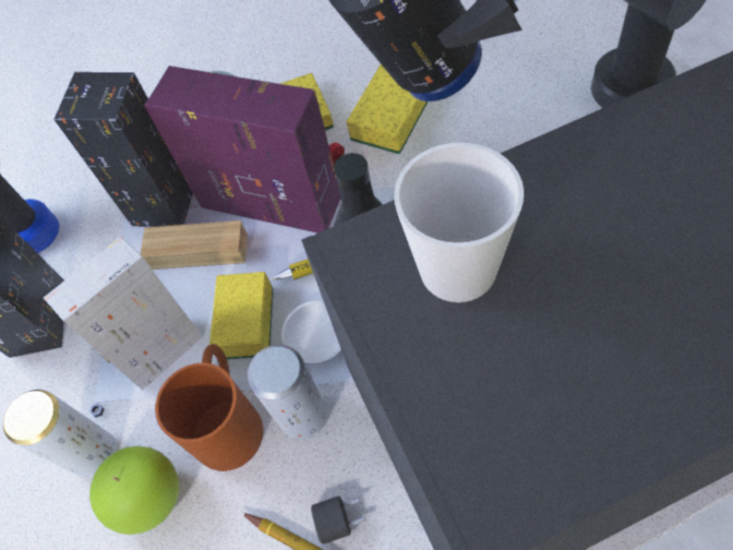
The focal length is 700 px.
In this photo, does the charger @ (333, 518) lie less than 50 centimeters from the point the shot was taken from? no
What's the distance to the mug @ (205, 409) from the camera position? 75.5 centimeters.
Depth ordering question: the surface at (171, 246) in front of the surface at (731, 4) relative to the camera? yes
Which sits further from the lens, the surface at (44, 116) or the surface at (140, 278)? Probably the surface at (44, 116).
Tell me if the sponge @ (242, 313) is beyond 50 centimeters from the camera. yes
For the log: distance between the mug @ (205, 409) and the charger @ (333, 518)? It's about 19.0 centimeters.
